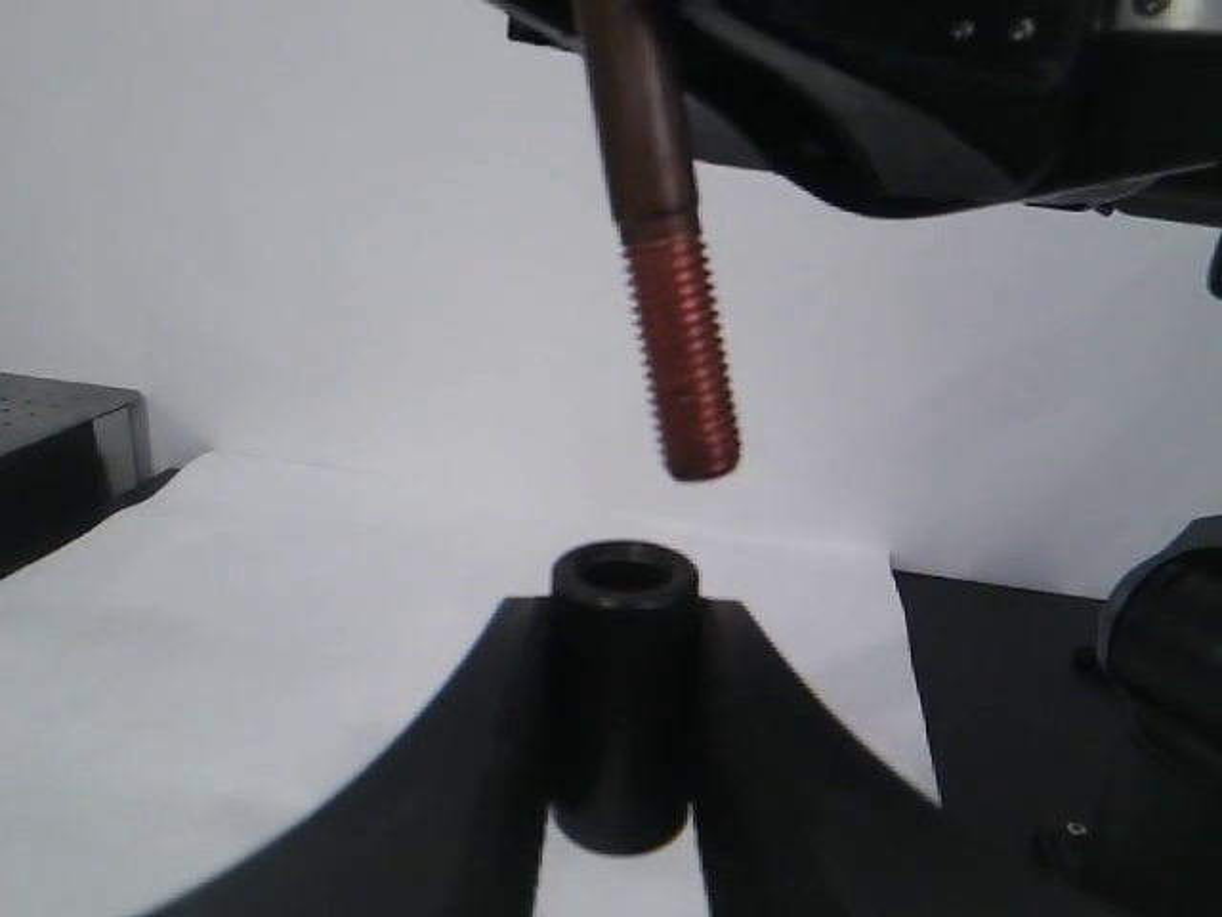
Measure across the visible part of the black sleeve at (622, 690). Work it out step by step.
Actual size ≈ 3.6 cm
Endpoints: (618, 855), (626, 541)
Size in the image = √((626 − 618)² + (855 − 541)²) = 314 px
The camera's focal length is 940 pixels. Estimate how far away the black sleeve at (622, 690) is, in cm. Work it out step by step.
Depth = focal length × actual size ÷ size in the image = 940 × 3.6 ÷ 314 = 10.8 cm
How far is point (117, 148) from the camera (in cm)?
71.6
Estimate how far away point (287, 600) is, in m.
0.603
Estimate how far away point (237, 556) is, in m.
0.646
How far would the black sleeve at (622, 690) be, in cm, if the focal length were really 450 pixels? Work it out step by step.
Depth = focal length × actual size ÷ size in the image = 450 × 3.6 ÷ 314 = 5.2 cm
